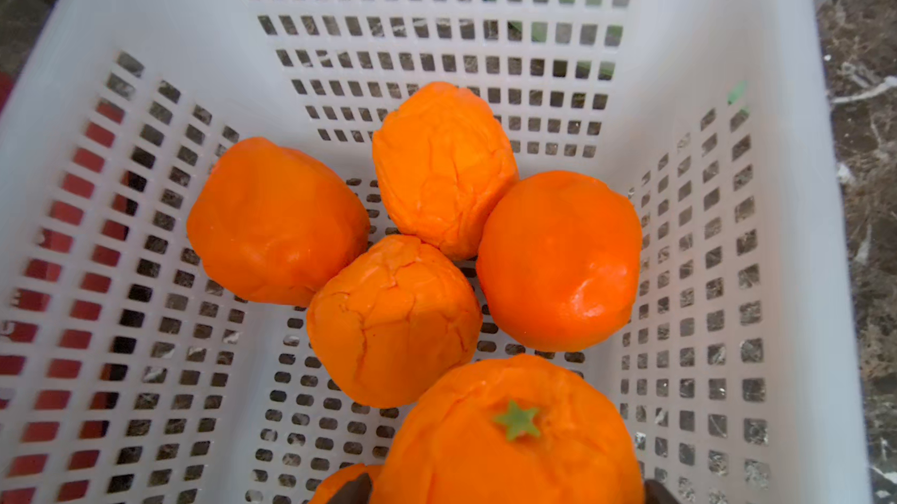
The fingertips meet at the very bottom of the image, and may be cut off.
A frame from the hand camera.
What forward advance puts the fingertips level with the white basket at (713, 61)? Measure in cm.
9.8
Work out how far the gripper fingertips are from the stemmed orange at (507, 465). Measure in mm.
28
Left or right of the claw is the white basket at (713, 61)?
right
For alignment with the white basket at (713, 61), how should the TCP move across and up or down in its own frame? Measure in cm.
8.2 right, 10.1 up
